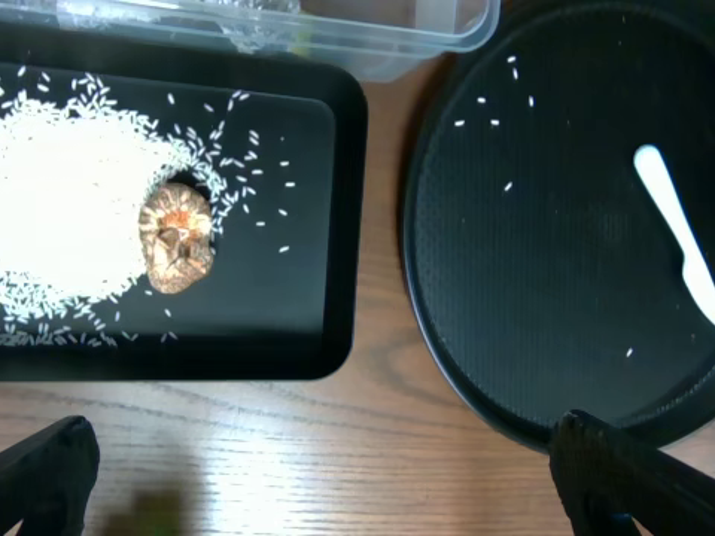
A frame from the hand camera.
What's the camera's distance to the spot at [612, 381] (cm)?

40.1 centimeters

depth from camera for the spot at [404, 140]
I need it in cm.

33.6 centimeters

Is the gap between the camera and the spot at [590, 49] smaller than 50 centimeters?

yes

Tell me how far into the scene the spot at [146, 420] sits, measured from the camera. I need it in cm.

30.4 centimeters

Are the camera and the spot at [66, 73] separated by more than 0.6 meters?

no

